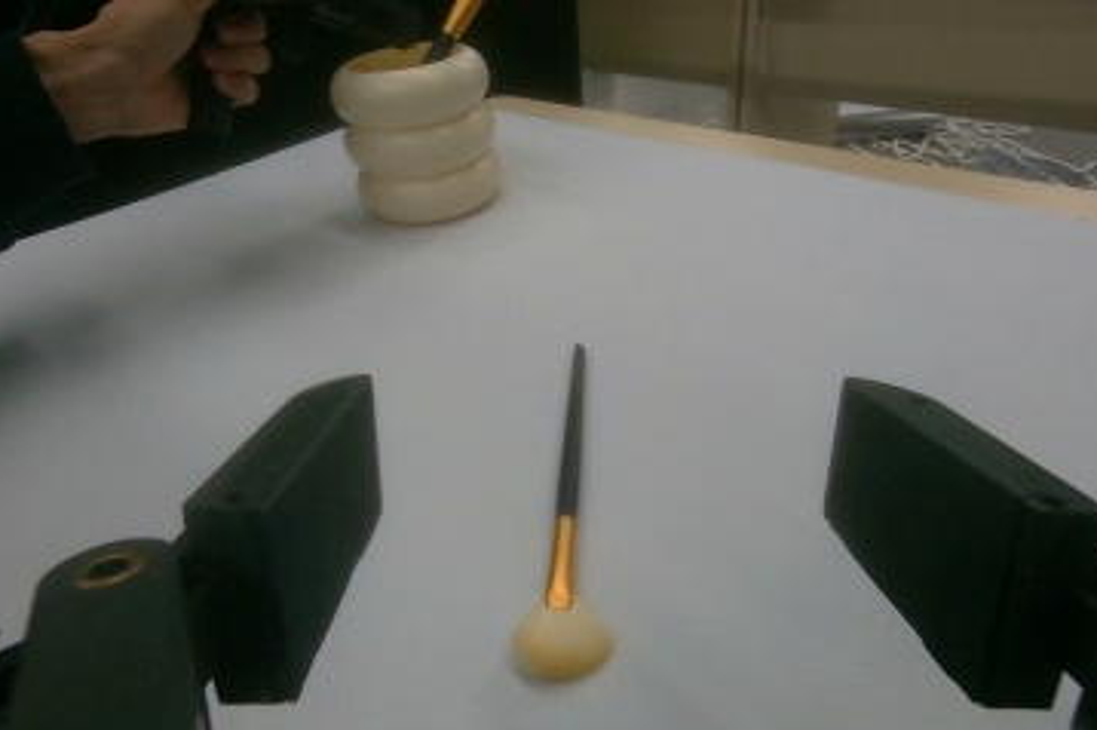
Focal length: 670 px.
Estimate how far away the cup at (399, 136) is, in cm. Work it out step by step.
Real span ≈ 9.5 cm
Opposite edges: (348, 144), (490, 124)
Apparent span = √((490 - 348)² + (144 - 124)²) = 143 px
Depth = focal length × real span / apparent span = 670 × 9.5 / 143 = 44.5 cm
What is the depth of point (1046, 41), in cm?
130.8
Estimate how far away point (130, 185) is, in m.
0.580
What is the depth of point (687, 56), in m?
1.801
